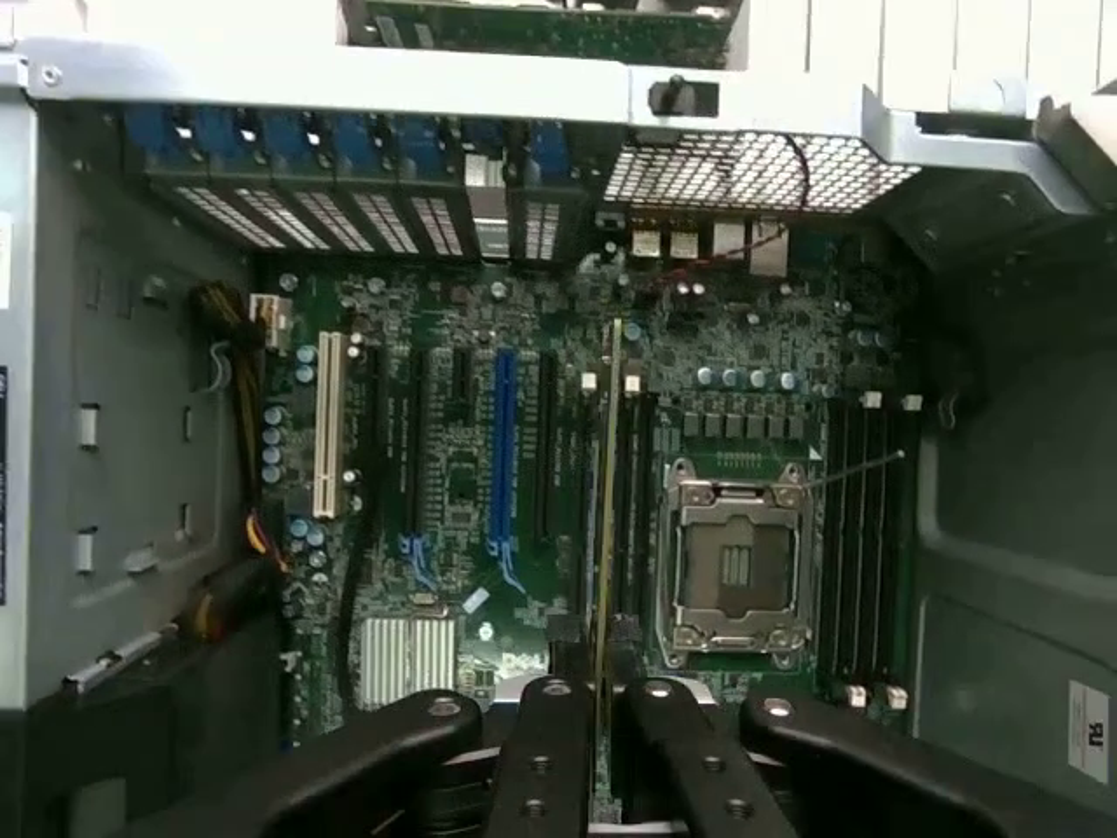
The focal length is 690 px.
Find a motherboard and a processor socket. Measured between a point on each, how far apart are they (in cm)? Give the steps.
Motherboard: at (646, 444), depth ≈ 33.6 cm
Processor socket: at (735, 540), depth ≈ 33.8 cm
Difference across the image ≈ 6.5 cm
Depth difference = 33.8 − 33.6 = 0.2 cm
Total distance = √(difference across the image² + depth difference²) = √(6.5² + 0.2²) = 6.5 cm
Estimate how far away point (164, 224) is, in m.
0.25
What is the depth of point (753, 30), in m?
0.36
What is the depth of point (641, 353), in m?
0.34
